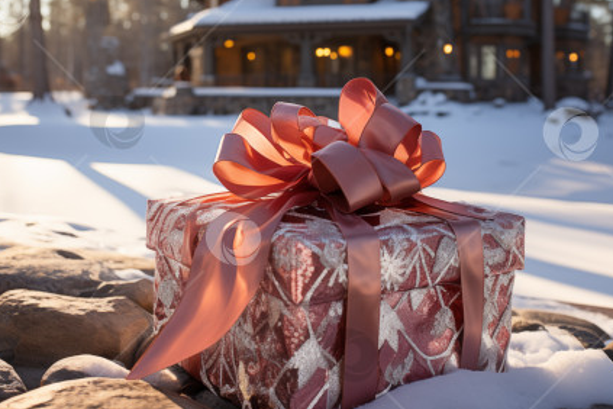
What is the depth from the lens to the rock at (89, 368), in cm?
189.5
